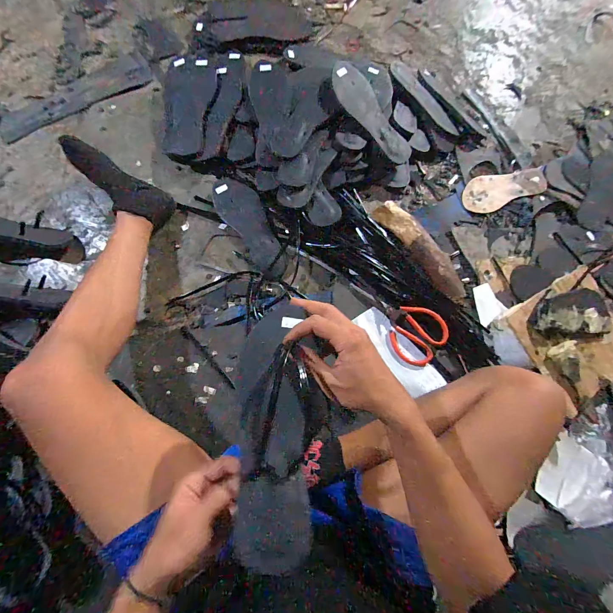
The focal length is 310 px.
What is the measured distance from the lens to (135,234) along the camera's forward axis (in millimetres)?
565

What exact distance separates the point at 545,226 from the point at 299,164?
0.583 meters

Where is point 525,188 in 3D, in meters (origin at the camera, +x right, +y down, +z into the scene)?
(0.530, -0.285, 0.741)

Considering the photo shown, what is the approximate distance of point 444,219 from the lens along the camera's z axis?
27.34 inches

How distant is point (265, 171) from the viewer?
2.148ft

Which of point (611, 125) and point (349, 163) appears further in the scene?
point (611, 125)

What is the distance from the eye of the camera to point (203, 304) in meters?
0.620

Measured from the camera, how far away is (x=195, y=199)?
2.173ft

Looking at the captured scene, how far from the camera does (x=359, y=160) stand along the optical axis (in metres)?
0.649

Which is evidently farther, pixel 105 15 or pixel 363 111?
pixel 105 15

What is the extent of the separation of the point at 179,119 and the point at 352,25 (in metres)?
0.574

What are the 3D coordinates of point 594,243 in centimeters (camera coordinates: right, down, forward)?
(69.1, -15.1, 73.5)

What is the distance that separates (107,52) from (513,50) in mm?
1055

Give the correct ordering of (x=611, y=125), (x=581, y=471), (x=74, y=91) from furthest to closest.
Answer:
(x=611, y=125)
(x=74, y=91)
(x=581, y=471)

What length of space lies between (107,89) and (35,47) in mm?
202

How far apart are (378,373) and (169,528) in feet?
0.799

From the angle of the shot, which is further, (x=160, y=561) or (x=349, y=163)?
(x=349, y=163)

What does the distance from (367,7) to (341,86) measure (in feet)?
1.362

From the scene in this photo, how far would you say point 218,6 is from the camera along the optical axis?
2.454 ft

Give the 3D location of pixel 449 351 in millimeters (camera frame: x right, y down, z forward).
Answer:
(282, 89, 603)

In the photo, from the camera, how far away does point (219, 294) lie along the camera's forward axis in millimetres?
629

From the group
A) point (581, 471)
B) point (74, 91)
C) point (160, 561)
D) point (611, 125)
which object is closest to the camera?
point (160, 561)

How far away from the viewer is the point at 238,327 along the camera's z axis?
616mm
